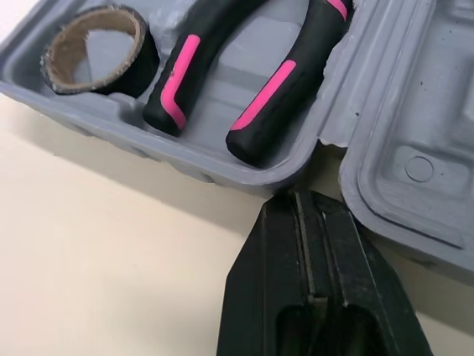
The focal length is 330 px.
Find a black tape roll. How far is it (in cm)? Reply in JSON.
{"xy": [132, 75], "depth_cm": 11.1}
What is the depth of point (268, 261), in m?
0.060
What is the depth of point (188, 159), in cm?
8.5
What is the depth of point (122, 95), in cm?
10.5
